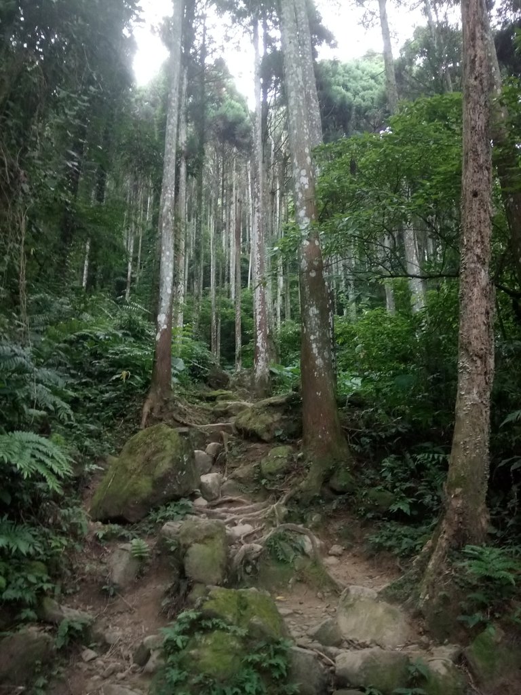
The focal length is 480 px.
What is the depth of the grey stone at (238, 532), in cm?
610.9
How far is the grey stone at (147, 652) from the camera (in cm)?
423.4
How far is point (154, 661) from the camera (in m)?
4.043
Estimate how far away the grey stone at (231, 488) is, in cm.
739.5
